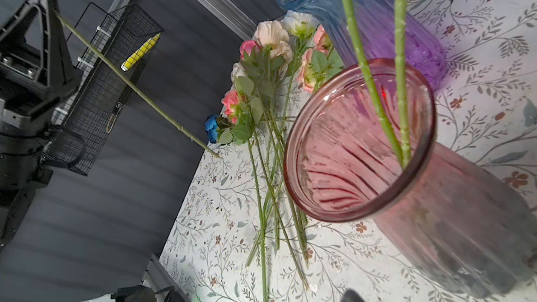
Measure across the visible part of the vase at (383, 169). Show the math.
True size: about 21.0 cm
Edge pixels: (320, 92), (486, 295)
Size in the image = sqrt((486 - 320)^2 + (295 - 92)^2) = 262 px
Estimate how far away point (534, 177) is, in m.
0.262
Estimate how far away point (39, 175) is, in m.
0.336
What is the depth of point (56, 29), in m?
0.267
